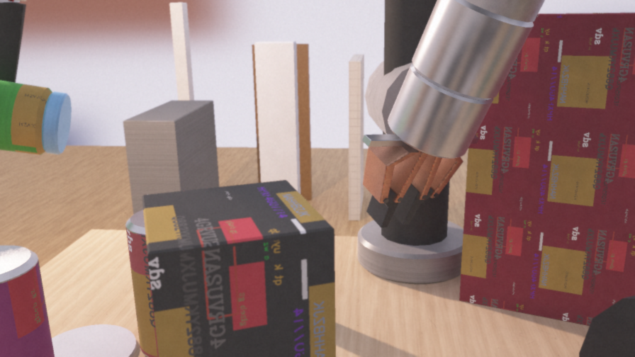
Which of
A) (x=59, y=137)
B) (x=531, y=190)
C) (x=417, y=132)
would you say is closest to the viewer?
(x=417, y=132)

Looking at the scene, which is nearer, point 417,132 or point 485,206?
point 417,132

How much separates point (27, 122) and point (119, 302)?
202 mm

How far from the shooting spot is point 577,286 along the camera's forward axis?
52.4 cm

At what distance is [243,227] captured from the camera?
0.22 m

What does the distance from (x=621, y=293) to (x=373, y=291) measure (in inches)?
9.13

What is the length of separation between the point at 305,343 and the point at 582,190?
367 mm

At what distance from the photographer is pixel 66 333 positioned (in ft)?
1.72

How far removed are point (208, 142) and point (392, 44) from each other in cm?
238.1

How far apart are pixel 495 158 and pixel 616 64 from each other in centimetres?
12.4

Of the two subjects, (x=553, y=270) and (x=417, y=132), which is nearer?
(x=417, y=132)

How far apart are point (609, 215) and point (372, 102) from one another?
10.07 inches

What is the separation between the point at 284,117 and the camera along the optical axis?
7.229 ft

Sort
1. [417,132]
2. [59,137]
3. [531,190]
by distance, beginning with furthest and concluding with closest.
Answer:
[59,137] > [531,190] > [417,132]

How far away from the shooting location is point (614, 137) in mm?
478

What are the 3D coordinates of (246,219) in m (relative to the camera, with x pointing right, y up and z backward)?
(-0.028, -0.016, -0.224)

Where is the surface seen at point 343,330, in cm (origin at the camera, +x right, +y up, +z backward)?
(2.4, -14.0, -53.0)

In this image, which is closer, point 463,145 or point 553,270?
point 463,145

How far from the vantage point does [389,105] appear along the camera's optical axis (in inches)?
22.24

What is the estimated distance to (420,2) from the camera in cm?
55.6

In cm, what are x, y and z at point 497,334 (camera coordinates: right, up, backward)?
(16.3, -14.1, -51.8)

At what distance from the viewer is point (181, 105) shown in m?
2.82

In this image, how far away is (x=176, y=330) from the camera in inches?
8.10
